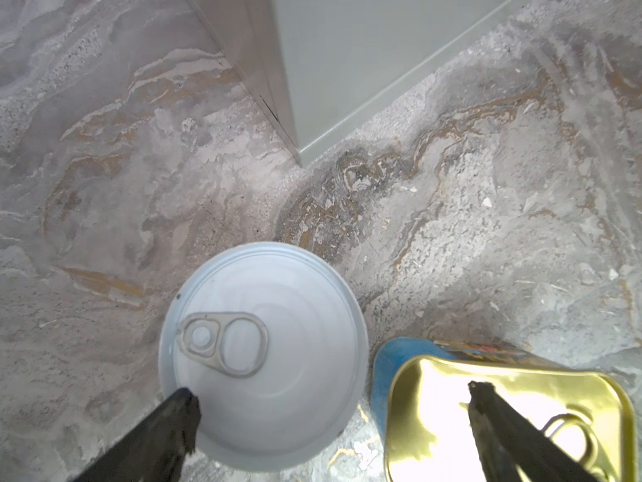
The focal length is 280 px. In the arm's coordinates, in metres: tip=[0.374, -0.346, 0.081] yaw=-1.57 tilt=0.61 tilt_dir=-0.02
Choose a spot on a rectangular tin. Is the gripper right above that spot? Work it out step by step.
Rectangular tin: at (571, 403)
Spot straight below the gripper: (327, 392)
Gap right in the image ≈ 0.101 m
Gap up in the image ≈ -0.009 m
Image right, in the arm's axes = (cos(yaw), sin(yaw)) = (cos(-1.57), sin(-1.57)) = (0.001, -1.000)
Image up, in the arm's axes = (-sin(yaw), cos(yaw)) = (1.000, 0.001)
Move = gap right × image right + gap up × image up = 0.101 × (0.001, -1.000) + (-0.009) × (1.000, 0.001) = (-0.009, -0.101) m
Goal = tip + move = (0.374, -0.346) + (-0.009, -0.101) = (0.365, -0.447) m
Length of the move = √((-0.009)² + (-0.101)²) = 0.101 m
Lined up (within 0.02 m)? 0.101 ≥ 0.02, so no
